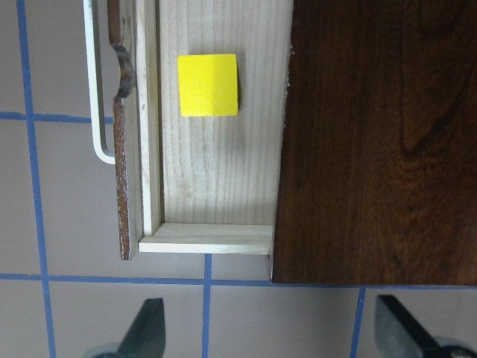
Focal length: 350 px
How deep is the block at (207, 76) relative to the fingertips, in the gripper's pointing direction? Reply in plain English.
In the gripper's forward direction, the gap from the tips to the block at (207, 76) measures 14.1cm.
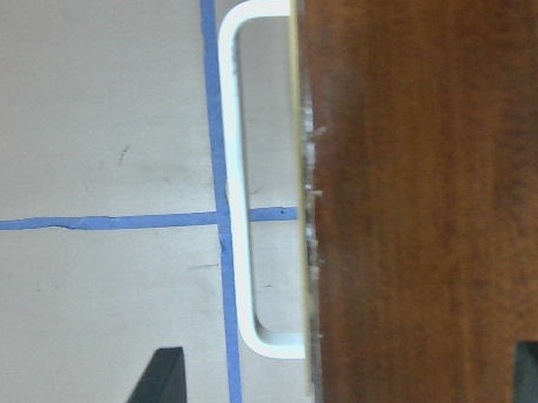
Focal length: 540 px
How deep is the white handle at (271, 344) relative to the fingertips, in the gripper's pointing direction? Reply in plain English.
In the gripper's forward direction, the gap from the tips to the white handle at (271, 344) measures 9.3cm.
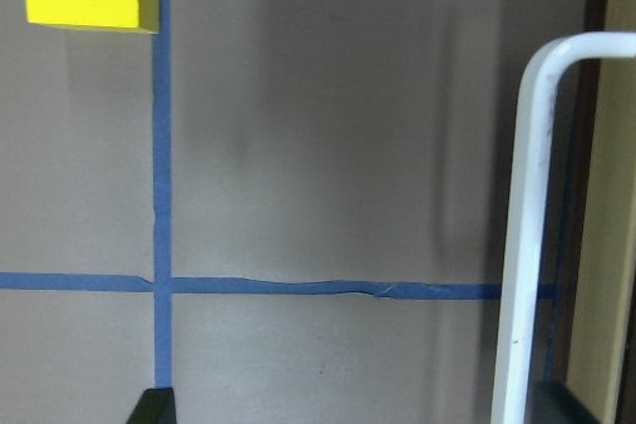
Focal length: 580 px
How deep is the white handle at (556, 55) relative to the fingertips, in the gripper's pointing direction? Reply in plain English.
In the gripper's forward direction, the gap from the tips to the white handle at (556, 55) measures 2.8cm.
